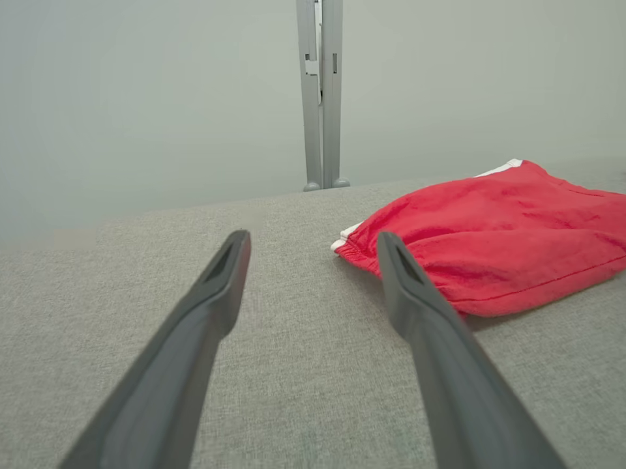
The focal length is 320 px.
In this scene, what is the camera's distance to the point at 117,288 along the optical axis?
267 millimetres

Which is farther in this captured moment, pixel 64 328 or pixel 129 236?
pixel 129 236

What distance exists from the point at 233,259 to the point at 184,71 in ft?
1.976

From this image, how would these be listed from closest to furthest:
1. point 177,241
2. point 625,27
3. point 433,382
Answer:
1. point 433,382
2. point 177,241
3. point 625,27

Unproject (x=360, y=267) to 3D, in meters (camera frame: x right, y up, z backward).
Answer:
(0.037, -0.025, -0.248)

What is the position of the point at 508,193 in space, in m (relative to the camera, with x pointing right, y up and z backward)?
(0.197, 0.041, -0.322)

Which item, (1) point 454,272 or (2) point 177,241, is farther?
(2) point 177,241

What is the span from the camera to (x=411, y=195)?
0.978ft

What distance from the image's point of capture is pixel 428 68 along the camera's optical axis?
25.18 inches

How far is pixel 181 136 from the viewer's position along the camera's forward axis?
62.3 centimetres

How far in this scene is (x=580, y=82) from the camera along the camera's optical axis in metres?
0.720

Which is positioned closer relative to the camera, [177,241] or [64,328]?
[64,328]

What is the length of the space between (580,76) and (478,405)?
3.148ft

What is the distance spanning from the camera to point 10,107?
534mm

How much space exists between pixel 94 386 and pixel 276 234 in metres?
0.188

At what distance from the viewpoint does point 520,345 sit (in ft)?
0.677

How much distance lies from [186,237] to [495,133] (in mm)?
748

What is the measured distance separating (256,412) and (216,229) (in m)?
0.203

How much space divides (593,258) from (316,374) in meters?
0.220

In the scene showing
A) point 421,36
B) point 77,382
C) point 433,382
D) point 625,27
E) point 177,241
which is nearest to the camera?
point 433,382

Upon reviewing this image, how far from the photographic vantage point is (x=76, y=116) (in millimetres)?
565

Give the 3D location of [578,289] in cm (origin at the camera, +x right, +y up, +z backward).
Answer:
(19.6, -4.1, -23.6)

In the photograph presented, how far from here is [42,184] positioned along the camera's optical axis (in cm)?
61.9
